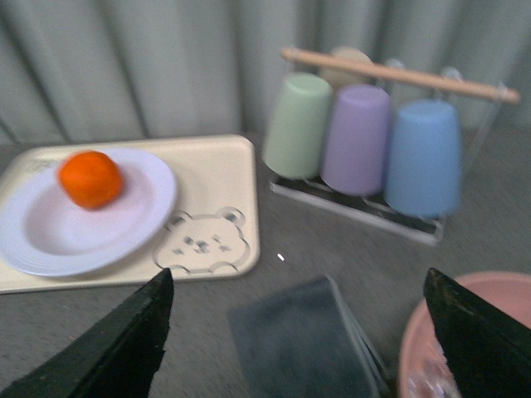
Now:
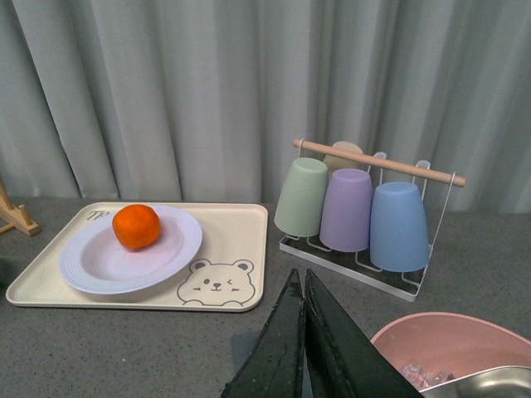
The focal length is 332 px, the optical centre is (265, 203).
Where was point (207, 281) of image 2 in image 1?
[188, 240]
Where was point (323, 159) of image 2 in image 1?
[319, 72]
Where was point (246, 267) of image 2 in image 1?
[234, 218]
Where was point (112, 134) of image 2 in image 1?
[36, 57]
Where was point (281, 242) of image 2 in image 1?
[272, 181]
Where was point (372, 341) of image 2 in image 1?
[416, 327]
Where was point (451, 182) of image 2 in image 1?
[502, 100]
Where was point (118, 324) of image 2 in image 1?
[86, 307]
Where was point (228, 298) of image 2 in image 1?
[217, 259]
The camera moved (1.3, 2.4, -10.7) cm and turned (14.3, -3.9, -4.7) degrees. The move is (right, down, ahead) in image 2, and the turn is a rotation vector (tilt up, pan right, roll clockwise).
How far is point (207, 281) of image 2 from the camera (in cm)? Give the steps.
Same point in image 1: (188, 240)
Lens distortion: small
Corrected for the turn = (188, 240) rotated by (-14.3, 3.9, 4.7) degrees = (201, 321)
Shift in y = 321 − 281 = 40 px
Pixels from centre = 321 − 203 = 118 px
Depth = (focal length × move down − pixels from centre × move ahead) ÷ shift = (332 × 2.4 − 118 × (-10.7)) ÷ 40 = (796.8 − (-1262.6)) ÷ 40 = 2059.4 ÷ 40 = 51.5 cm
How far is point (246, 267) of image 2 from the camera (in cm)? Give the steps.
Same point in image 1: (234, 218)
Lens distortion: small
Corrected for the turn = (234, 218) rotated by (-14.3, 3.9, 4.7) degrees = (251, 302)
Shift in y = 302 − 267 = 35 px
Pixels from centre = 302 − 203 = 99 px
Depth = (focal length × move down − pixels from centre × move ahead) ÷ shift = (332 × 2.4 − 99 × (-10.7)) ÷ 35 = (796.8 − (-1059.3)) ÷ 35 = 1856.1 ÷ 35 = 53.0 cm
